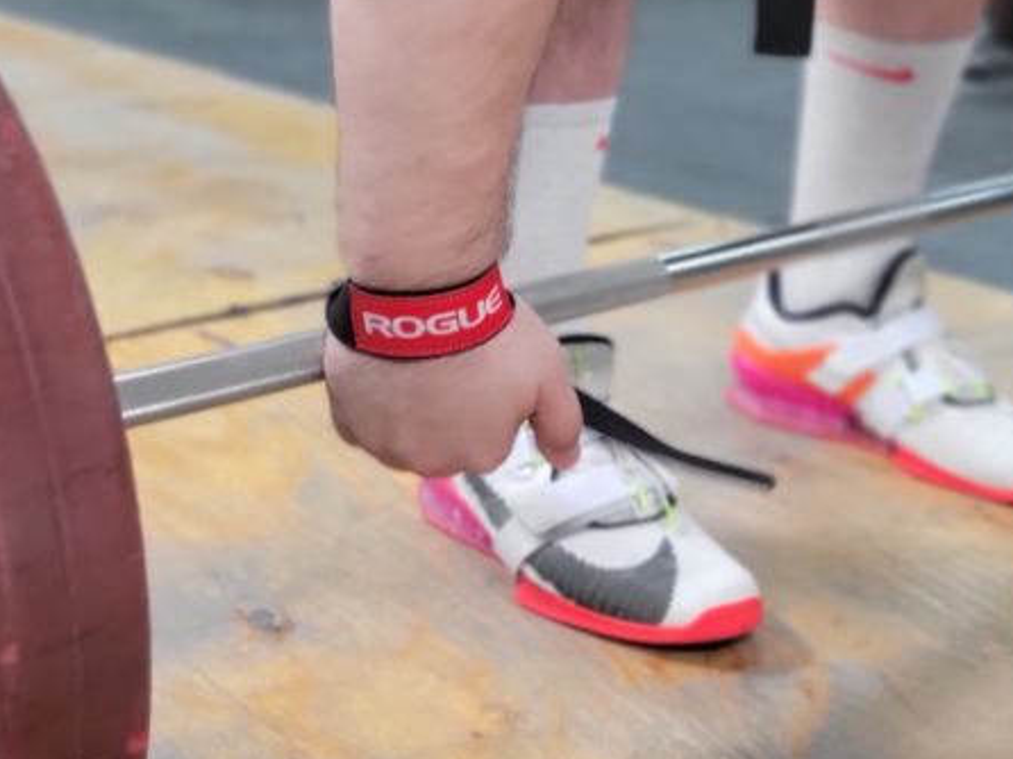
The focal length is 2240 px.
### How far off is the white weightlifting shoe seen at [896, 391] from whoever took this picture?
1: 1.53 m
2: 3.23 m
1

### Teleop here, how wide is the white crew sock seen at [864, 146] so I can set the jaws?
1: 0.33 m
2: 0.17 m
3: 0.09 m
3

